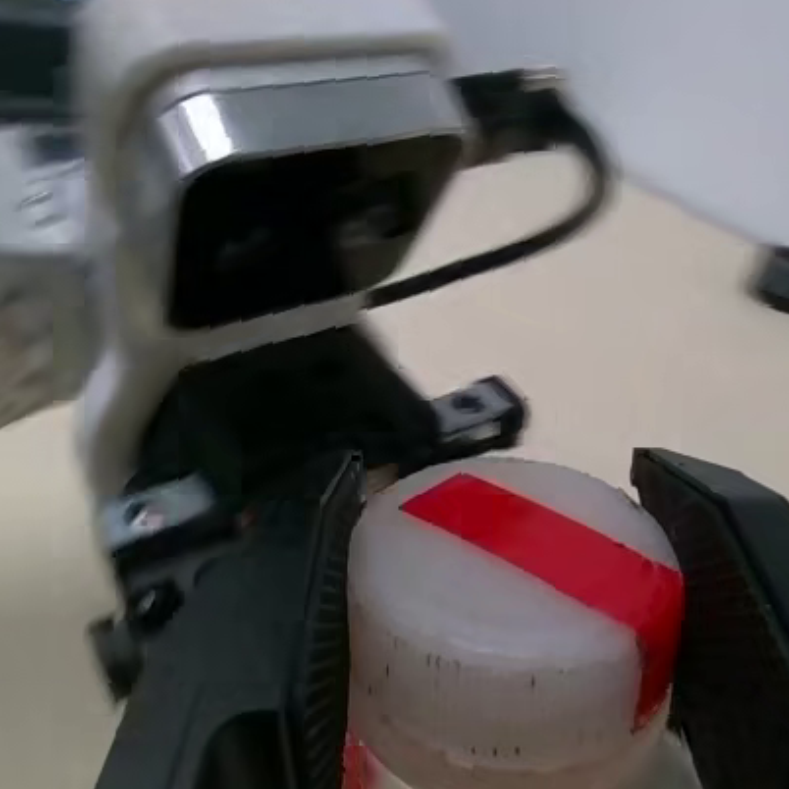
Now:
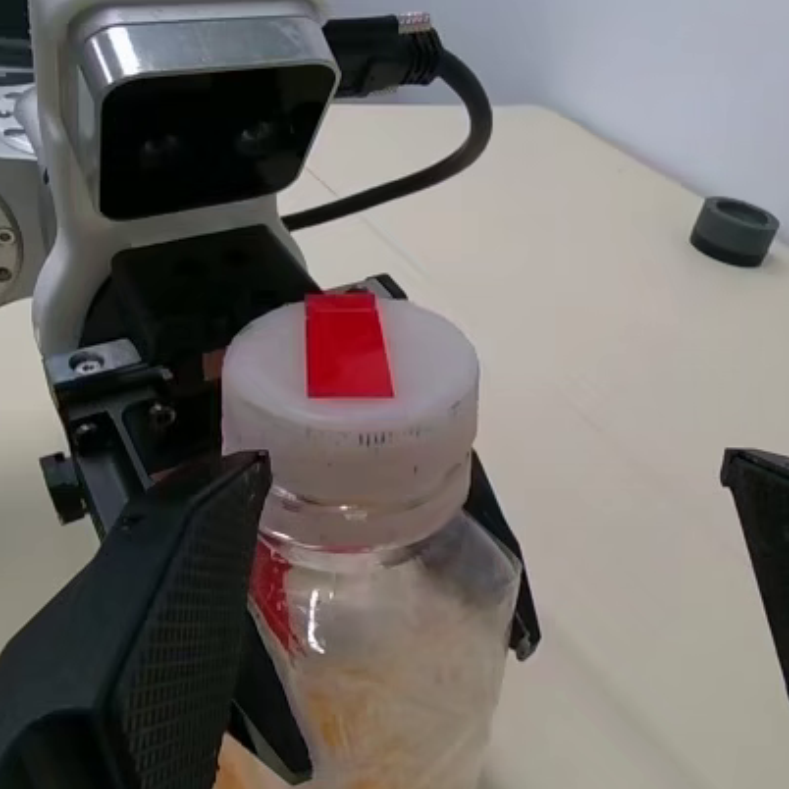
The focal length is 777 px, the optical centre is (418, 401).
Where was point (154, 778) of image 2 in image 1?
on the gripper
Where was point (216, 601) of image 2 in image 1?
on the gripper
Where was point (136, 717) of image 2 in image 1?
on the gripper
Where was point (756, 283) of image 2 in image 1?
out of view
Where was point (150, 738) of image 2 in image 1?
on the gripper
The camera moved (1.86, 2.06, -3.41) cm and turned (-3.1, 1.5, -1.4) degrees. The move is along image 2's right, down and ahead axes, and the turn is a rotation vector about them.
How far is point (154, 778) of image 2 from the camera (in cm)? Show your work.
Same point in image 1: it moves with the camera, so can't triangulate
Estimated depth ≈ 6.3 cm
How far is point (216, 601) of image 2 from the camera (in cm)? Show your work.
Same point in image 1: it moves with the camera, so can't triangulate
Estimated depth ≈ 8.0 cm
